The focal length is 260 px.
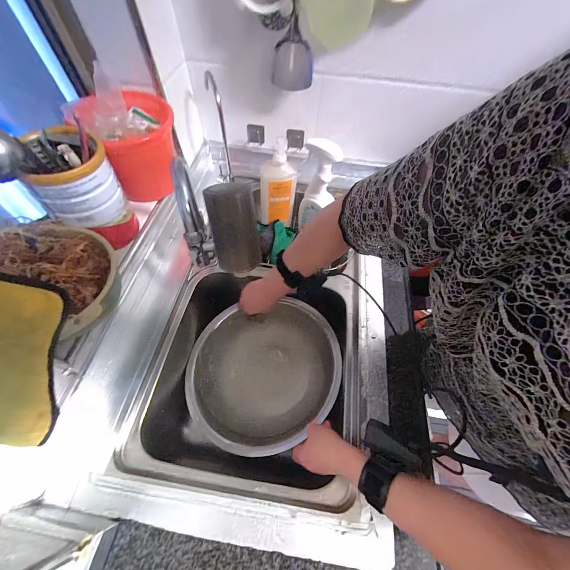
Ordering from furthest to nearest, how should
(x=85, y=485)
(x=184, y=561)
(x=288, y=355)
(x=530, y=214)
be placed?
(x=288, y=355)
(x=85, y=485)
(x=184, y=561)
(x=530, y=214)

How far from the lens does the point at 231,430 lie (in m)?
0.530

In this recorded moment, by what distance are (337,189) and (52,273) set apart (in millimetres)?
656

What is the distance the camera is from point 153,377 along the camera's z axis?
19.68 inches

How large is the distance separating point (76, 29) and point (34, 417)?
0.614 meters

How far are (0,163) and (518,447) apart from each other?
0.750m

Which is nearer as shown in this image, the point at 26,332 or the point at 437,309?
the point at 26,332

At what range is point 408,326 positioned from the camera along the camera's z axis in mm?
530

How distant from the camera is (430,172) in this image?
244mm

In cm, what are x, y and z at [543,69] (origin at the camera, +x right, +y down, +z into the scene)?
(16.6, -13.8, 16.7)

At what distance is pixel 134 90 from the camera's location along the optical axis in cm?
47.5

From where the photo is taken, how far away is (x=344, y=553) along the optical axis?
1.144ft

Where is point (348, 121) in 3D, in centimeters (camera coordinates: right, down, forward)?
(15.5, -39.6, 63.0)

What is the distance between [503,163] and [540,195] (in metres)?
0.033

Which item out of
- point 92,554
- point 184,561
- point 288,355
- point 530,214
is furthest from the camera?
point 288,355

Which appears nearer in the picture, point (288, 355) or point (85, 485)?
point (85, 485)

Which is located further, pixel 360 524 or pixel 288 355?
pixel 288 355

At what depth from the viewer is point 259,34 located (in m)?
0.462

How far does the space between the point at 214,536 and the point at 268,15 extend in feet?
2.571

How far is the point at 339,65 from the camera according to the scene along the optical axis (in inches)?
20.36

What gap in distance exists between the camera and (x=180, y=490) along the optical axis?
1.234ft

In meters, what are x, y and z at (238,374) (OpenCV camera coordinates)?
(-0.106, 0.206, 0.595)

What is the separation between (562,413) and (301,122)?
0.705 metres
